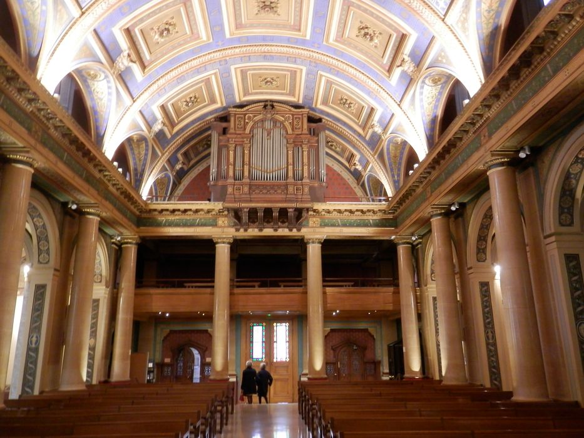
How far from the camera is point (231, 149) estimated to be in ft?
54.6

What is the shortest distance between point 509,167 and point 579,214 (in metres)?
1.56

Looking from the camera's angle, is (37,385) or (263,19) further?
(263,19)

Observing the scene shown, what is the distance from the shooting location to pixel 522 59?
7945 millimetres

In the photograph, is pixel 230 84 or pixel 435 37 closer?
pixel 435 37

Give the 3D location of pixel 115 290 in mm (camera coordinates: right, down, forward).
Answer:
(-6127, 2488, 16406)

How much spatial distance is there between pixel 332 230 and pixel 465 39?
25.8ft

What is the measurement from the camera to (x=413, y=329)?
50.8 feet

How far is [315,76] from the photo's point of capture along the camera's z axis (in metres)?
15.8

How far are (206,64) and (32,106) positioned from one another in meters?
6.63

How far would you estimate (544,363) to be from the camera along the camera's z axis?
29.2 feet

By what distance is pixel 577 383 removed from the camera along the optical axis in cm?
841

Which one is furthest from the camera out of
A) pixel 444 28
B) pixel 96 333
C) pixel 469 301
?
pixel 96 333

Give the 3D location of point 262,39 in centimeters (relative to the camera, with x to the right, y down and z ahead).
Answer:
(-89, -544, 1434)

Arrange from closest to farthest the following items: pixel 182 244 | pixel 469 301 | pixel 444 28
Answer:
pixel 444 28 → pixel 469 301 → pixel 182 244

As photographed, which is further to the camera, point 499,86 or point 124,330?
point 124,330

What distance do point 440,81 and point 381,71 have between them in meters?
1.93

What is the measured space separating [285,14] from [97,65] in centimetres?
528

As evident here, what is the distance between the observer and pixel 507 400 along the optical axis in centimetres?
896

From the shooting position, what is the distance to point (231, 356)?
1878cm

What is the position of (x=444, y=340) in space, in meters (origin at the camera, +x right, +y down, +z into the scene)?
(3.98, 3.17, 12.38)

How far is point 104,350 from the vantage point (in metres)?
15.1

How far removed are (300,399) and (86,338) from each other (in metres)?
5.71
